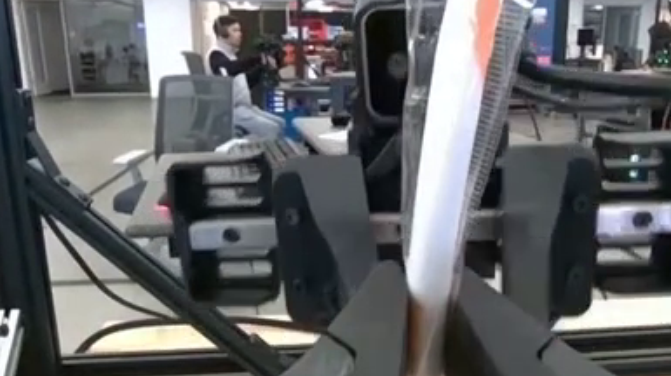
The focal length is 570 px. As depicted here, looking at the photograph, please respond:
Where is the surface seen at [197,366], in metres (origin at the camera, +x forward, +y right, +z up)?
(0.578, -0.138, -0.181)

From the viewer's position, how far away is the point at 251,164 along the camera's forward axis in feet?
0.66

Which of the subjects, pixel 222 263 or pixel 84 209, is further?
pixel 84 209

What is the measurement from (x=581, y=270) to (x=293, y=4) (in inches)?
195.40

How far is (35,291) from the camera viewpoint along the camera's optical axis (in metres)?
0.51

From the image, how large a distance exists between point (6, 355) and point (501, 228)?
18.65 inches

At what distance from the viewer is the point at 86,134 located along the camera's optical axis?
159.39 inches

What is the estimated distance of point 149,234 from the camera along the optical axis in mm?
890

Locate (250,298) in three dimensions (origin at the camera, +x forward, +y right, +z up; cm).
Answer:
(20.8, -3.1, -4.0)

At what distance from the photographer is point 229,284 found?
0.21m

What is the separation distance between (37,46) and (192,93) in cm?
221.6

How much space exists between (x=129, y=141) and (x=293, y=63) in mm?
1463

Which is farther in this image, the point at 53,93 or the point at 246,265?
the point at 53,93

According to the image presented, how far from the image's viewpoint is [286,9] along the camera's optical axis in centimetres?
484.2

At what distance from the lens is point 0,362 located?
0.48 metres

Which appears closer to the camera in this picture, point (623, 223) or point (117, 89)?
point (623, 223)

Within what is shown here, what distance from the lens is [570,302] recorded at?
0.572ft
